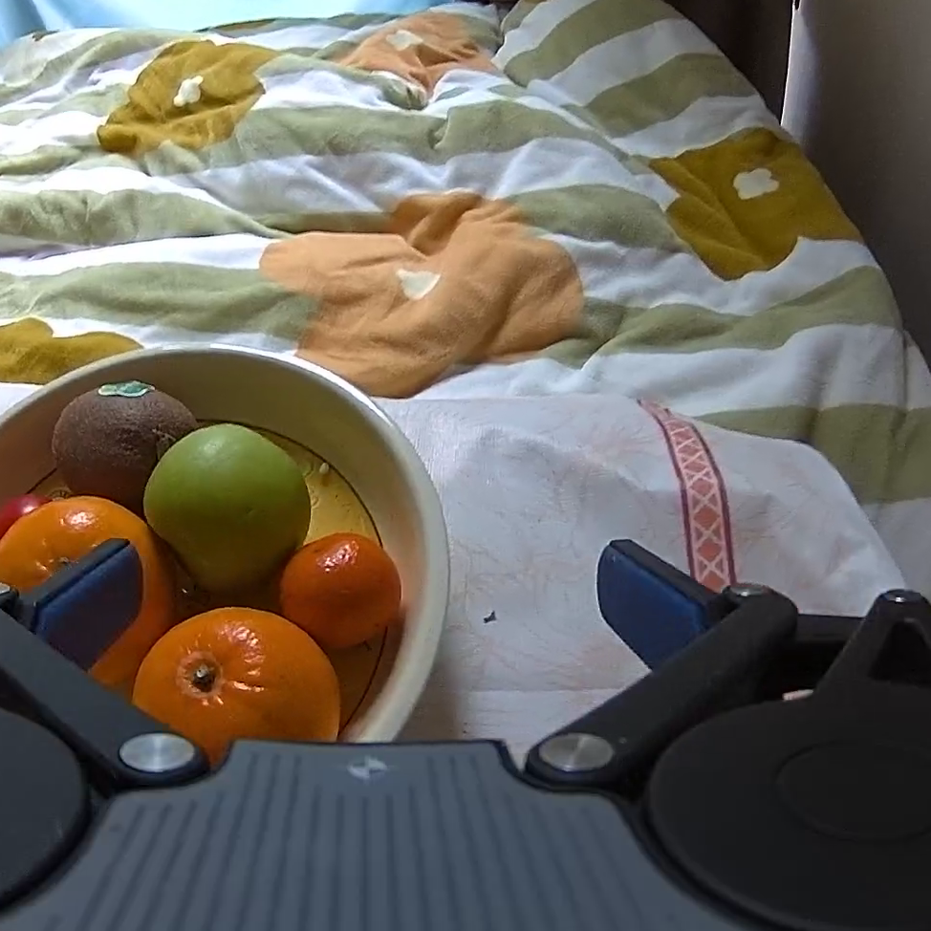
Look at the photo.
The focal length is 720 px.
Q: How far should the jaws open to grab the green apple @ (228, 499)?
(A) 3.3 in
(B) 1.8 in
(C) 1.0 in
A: B
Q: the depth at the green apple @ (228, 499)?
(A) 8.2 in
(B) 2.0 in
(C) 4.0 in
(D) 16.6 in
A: A
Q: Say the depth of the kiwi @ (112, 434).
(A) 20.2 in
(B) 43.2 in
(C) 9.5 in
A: C
